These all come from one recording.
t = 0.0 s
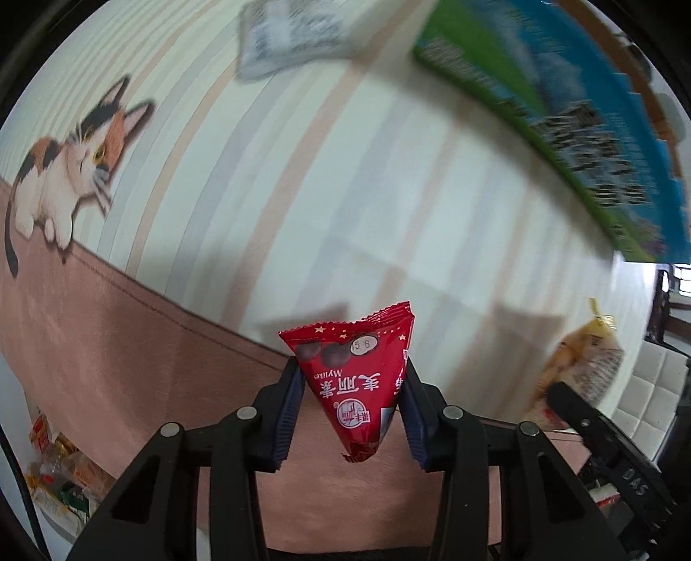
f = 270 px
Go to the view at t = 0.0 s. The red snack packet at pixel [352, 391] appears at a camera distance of 8.3 cm.
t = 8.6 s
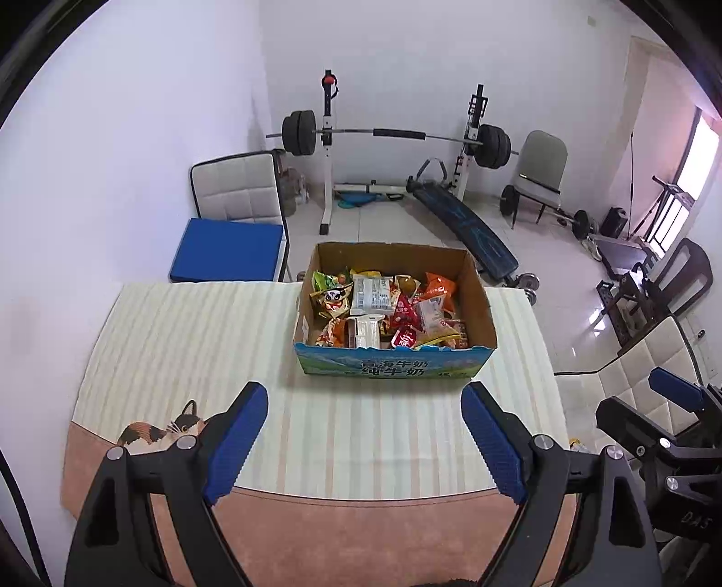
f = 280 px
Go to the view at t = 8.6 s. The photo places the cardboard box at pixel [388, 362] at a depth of 42.2 cm.
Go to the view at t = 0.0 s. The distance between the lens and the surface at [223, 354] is 14.3 cm.
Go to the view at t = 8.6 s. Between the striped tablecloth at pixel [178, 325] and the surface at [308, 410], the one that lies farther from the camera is the striped tablecloth at pixel [178, 325].
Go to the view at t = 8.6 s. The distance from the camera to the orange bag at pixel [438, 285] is 56.2 cm.
